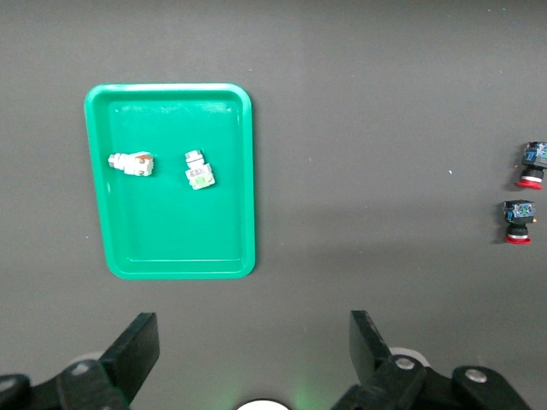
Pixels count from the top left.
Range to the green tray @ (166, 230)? 24 inches
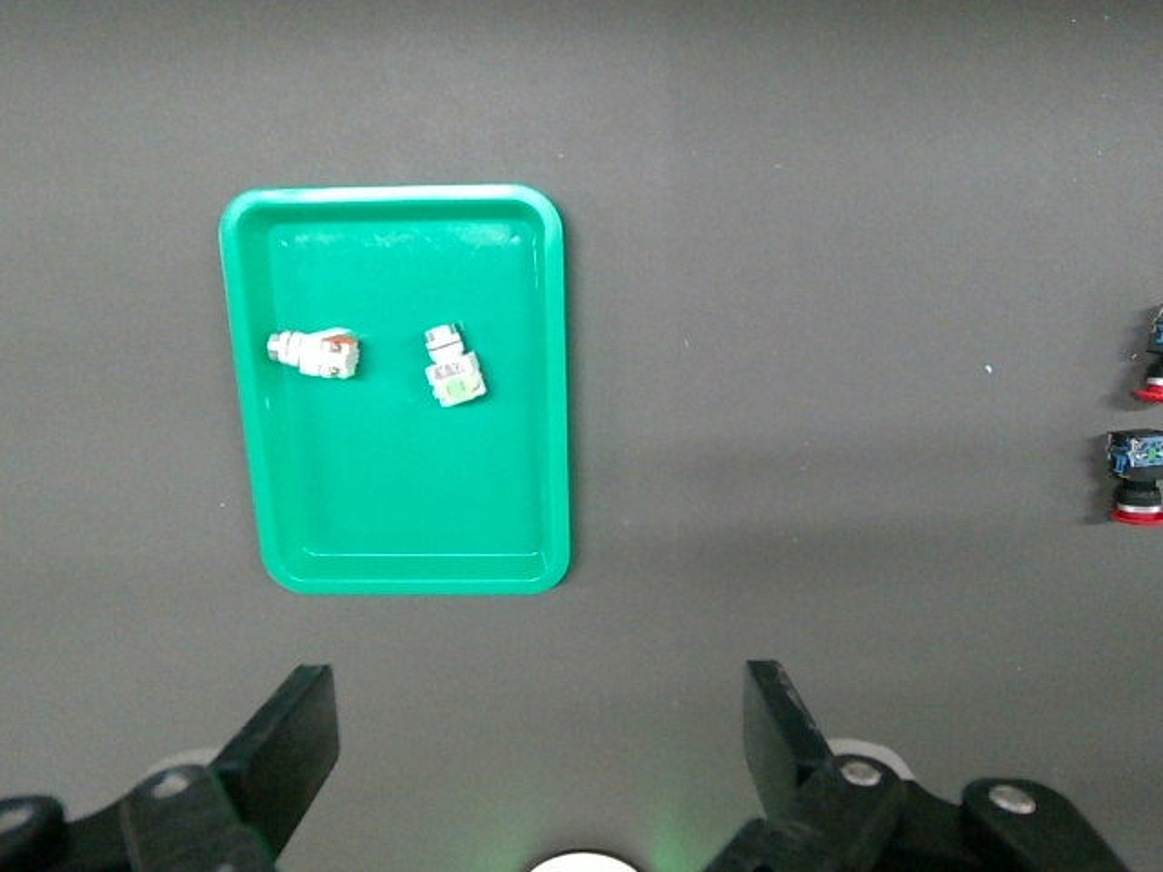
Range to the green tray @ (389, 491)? 24 inches
